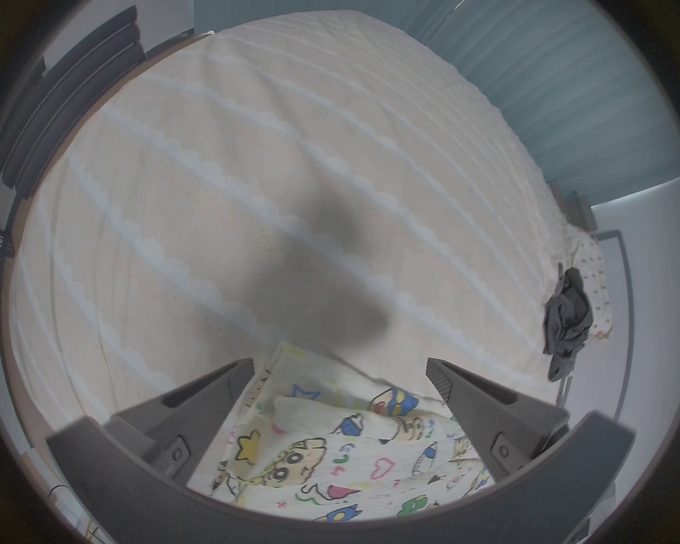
Q: How far apart are pixel <180, 368> and pixel <494, 343> in real space, point to point (centimetres)? No need to be exact.
A: 35
Q: Pixel <499, 293>: less than 8.8 cm from camera? (Y/N)
A: N
Q: How far does pixel <366, 211> lie from the point of view of this shot (centimetres)? No need to be exact.
A: 16
Q: checking depth order, pixel <425, 181> or pixel <267, 169> nearer the camera?
A: pixel <267, 169>
Q: Estimate the distance between the camera and pixel <494, 343>. (Unit: centimetres) No need to be exact.
A: 20
Q: How far is it from pixel <339, 213> over to pixel <267, 169> (centimetres)? No need to be exact.
A: 7
Q: What's the straight distance from pixel <499, 293> over to pixel <425, 181> (centimetres)? No need to be exact.
A: 19
Q: distance camera pixel <180, 368>
(Unit: centimetres) No need to be exact.
A: 10
